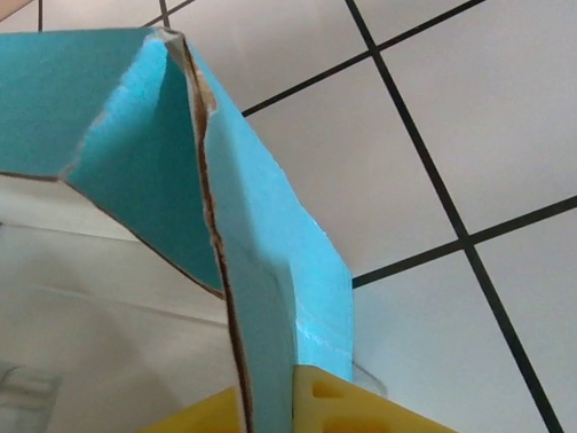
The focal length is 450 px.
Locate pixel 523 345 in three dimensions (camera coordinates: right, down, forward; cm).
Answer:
(7.5, 4.1, 14.4)

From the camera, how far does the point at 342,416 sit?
0.231 feet

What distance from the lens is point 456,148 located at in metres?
0.178

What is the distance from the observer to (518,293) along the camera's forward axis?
150 millimetres

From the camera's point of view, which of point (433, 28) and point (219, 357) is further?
point (433, 28)

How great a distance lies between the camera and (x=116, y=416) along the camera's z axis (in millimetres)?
184

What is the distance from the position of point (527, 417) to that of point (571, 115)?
107 millimetres

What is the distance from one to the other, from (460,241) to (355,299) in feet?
0.142

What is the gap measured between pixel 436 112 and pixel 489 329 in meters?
0.088

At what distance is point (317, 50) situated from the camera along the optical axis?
0.729 ft

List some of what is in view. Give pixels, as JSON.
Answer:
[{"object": "paper box", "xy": [142, 125]}]

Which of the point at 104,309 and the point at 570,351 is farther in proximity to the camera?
the point at 104,309

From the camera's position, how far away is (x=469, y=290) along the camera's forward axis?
15.6 cm

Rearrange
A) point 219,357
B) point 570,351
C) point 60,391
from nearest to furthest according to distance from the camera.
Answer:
1. point 570,351
2. point 219,357
3. point 60,391

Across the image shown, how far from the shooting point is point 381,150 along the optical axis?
18.9 cm

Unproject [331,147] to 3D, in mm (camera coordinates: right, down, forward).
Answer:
(19, -30, 199)

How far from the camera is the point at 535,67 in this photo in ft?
0.586

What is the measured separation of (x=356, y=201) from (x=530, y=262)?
0.217 feet
